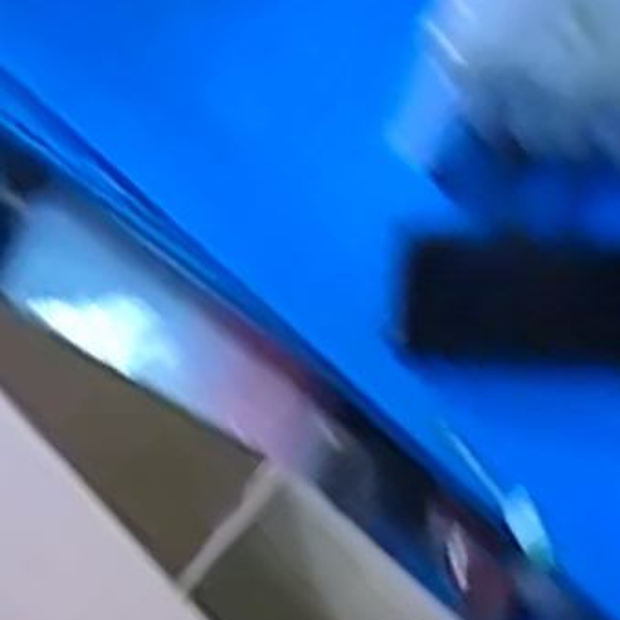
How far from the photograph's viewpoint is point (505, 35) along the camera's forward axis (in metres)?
0.69

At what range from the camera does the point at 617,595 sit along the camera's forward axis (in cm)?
64.0

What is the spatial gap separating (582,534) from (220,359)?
34.9cm

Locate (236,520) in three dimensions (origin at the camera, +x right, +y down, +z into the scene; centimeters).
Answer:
(-3.6, 10.6, 68.9)

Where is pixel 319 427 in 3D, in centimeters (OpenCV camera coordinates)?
(0.7, 8.1, 94.3)

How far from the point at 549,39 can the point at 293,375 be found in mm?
319

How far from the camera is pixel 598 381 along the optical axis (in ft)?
2.22

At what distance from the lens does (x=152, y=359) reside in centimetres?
91.1

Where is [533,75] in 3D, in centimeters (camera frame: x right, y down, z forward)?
(11.2, -11.7, 68.7)

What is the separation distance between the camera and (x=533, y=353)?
684 mm

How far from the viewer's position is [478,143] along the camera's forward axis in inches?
28.05

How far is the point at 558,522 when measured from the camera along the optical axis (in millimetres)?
660

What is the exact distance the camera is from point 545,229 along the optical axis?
70.5 centimetres

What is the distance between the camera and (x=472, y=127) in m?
0.70
